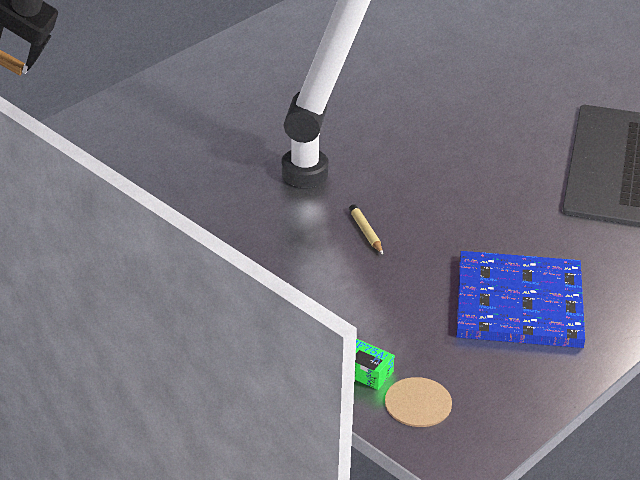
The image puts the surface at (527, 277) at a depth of 2.35 meters.
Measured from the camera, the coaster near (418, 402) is 2.15 meters away.
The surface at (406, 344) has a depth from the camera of 2.25 meters.
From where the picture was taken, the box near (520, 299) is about 2.31 meters away.
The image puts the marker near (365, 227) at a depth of 2.45 meters.
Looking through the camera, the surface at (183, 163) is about 2.61 meters away.
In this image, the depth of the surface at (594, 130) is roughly 2.70 meters.
